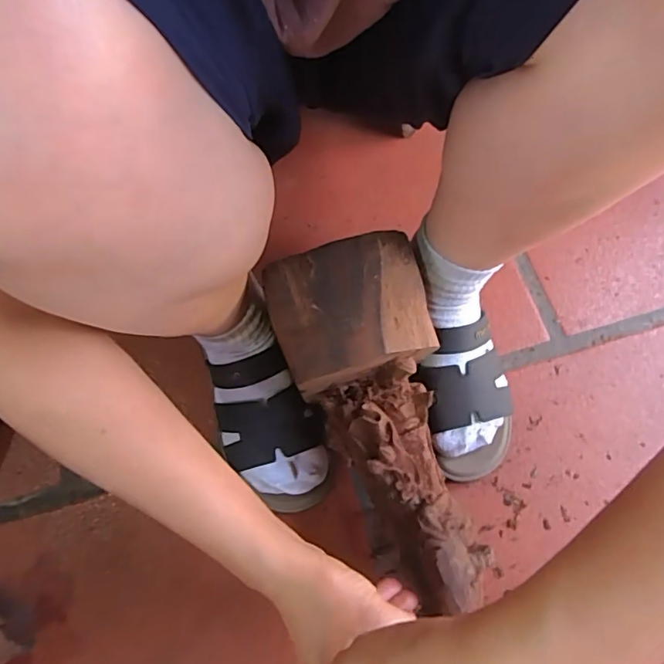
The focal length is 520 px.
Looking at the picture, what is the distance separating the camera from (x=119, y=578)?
1.558 ft

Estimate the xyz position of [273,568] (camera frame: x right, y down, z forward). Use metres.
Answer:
(-0.035, 0.141, 0.311)

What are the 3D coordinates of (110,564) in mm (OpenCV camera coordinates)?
(-203, 213, 479)

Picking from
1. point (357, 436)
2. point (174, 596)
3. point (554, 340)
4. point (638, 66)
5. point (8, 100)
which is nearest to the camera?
point (8, 100)

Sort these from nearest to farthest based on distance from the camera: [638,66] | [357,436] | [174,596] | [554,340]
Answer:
[638,66]
[357,436]
[174,596]
[554,340]

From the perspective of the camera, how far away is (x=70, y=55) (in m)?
0.12

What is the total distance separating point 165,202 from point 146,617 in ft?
1.44

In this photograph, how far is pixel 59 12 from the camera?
11.3 centimetres

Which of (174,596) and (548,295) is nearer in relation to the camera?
(174,596)

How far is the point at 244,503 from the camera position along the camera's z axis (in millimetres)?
326

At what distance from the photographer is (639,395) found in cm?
53.0

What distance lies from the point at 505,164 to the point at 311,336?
0.18 m

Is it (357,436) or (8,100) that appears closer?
(8,100)

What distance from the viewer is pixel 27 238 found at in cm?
14.2

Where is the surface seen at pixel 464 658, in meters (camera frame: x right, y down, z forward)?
(0.055, 0.137, 0.218)

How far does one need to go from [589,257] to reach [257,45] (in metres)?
0.52

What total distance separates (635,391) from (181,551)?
47.4 cm

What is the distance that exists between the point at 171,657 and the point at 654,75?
20.63 inches

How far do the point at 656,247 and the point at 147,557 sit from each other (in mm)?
630

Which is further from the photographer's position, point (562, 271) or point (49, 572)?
point (562, 271)

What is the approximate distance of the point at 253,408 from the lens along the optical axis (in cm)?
45.8

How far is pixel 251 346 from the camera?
44.4 cm

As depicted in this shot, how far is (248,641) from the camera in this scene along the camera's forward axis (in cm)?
45.6
